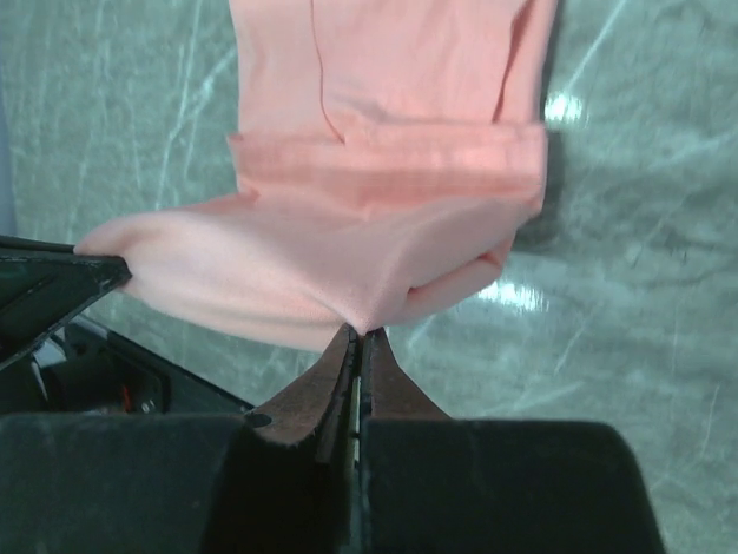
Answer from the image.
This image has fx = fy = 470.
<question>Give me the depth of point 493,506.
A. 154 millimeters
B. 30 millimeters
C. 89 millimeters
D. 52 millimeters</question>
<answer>B. 30 millimeters</answer>
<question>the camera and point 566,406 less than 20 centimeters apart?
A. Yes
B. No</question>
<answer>B. No</answer>
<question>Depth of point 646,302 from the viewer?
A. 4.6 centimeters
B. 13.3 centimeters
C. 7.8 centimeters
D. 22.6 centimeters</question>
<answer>D. 22.6 centimeters</answer>
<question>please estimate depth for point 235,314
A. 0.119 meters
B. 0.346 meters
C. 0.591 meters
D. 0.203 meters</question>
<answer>D. 0.203 meters</answer>
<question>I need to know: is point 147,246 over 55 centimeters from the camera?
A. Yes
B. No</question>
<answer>B. No</answer>
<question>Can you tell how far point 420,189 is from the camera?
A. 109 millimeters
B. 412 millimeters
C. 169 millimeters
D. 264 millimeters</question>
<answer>D. 264 millimeters</answer>
